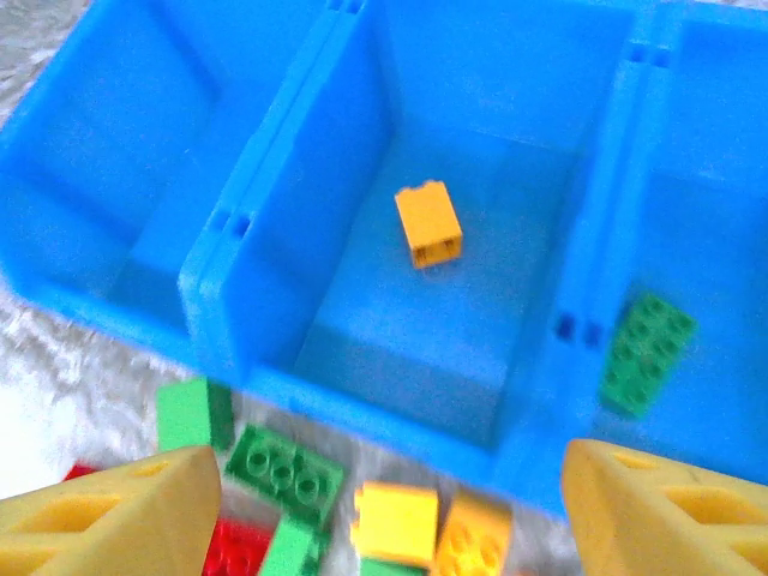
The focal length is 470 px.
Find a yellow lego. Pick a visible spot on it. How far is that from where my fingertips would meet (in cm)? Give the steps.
Where the fingertips would meet: pixel (390, 465), depth ≈ 9.3 cm
Yellow lego: pixel (430, 222), depth ≈ 27.9 cm
Forward = object depth − fingertip depth = 27.9 − 9.3 = 18.6 cm
Right of the fingertips ≈ 2.5 cm
Down from the fingertips ≈ -7.5 cm
Total distance = √(forward² + right² + down²) = √(18.6² + 2.5² + (-7.5)²) = 20.2 cm
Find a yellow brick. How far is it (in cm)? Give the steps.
Position in the image: (475, 537)
Opposite edges: (443, 532), (506, 551)
Apparent size = √((506 − 443)² + (551 − 532)²) = 66 px
Real size ≈ 3.2 cm
Distance = focal length × real size ÷ apparent size = 470 × 3.2 ÷ 66 = 22.8 cm
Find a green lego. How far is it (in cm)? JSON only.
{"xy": [196, 417], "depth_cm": 26.3}
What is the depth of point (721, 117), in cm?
25.4
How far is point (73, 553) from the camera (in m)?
0.056
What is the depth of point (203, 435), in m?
0.259
